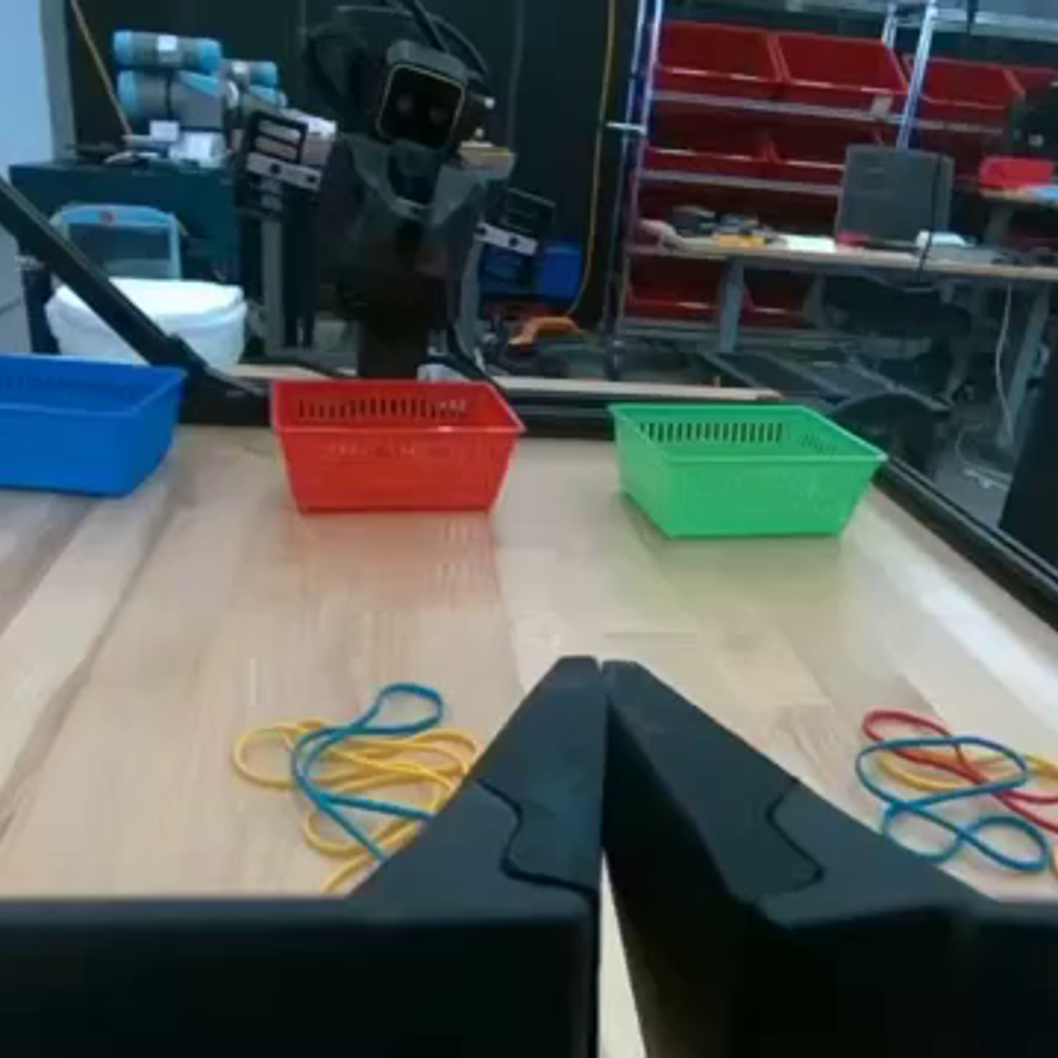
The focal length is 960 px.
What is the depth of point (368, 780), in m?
0.358
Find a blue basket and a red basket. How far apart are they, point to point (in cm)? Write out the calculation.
Blue basket: at (54, 424), depth ≈ 55.4 cm
Red basket: at (401, 445), depth ≈ 57.2 cm
Offset in the image plane ≈ 20.1 cm
Depth offset = 57.2 − 55.4 = 1.8 cm
Total distance = √(offset in the image plane² + depth offset²) = √(20.1² + 1.8²) = 20.2 cm
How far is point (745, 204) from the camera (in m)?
3.745
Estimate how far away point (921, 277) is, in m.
3.139
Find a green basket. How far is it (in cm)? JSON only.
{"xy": [733, 468], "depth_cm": 56.6}
